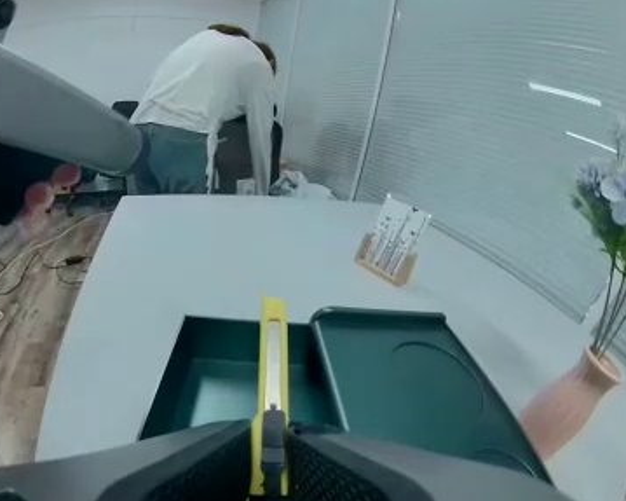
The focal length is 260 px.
camera to the knife at (269, 383) distance pls
In cm, please. Number only.
11.1
camera to the lid at (412, 370) distance pls
In cm, please. Number only.
19.1
camera to the surface at (361, 233) distance pls
In cm, please. Number only.
70.2
